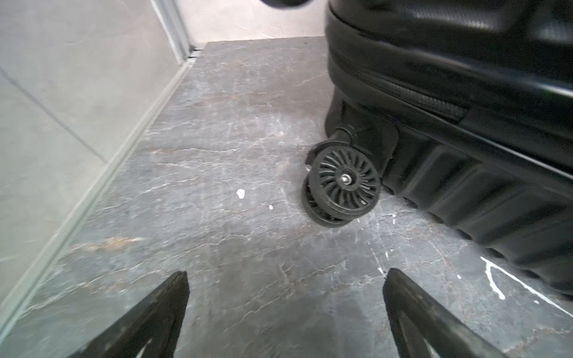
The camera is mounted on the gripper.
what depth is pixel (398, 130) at Maybe 4.9 inches.
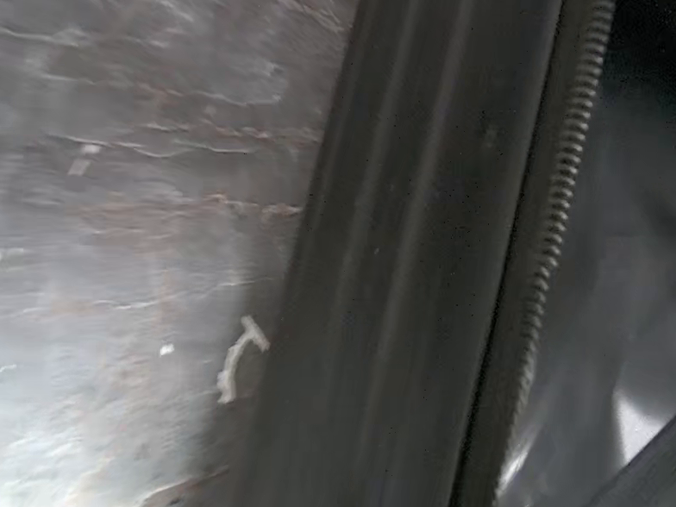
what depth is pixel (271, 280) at Maybe 7.2 inches.
